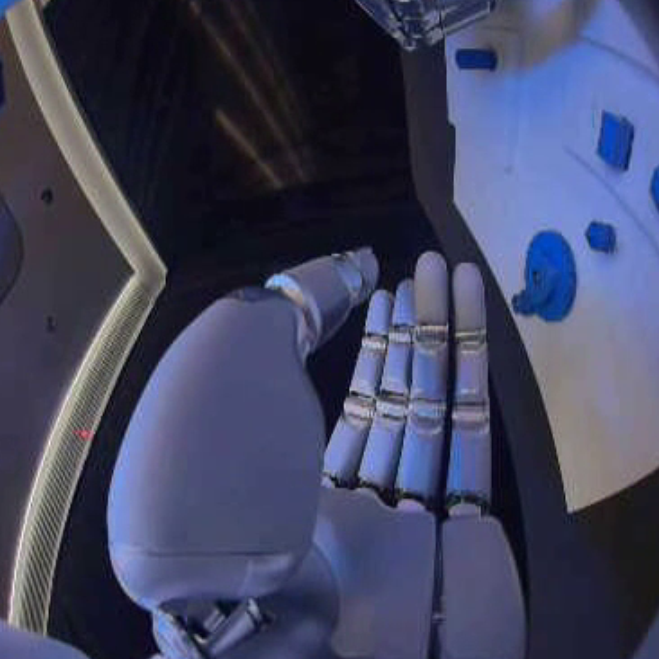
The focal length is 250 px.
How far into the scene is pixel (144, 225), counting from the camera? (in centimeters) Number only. 127.5
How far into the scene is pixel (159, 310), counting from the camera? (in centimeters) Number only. 124.4
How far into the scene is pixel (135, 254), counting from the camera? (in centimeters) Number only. 119.8
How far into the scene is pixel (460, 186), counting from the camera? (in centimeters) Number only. 32.8
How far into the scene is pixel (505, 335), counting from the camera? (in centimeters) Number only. 27.1
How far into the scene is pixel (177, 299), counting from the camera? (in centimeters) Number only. 122.6
